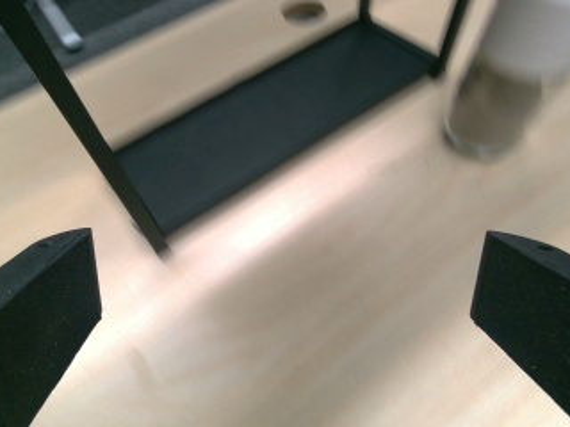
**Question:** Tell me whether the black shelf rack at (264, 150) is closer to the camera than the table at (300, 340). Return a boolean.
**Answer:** false

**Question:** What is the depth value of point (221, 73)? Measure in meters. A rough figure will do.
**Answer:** 0.40 m

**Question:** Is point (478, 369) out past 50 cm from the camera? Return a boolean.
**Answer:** false

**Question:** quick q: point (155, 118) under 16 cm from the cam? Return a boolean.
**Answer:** false

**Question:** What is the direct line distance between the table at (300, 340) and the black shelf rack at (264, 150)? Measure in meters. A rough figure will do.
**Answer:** 0.16 m

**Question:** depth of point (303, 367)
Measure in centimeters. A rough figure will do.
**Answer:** 25 cm

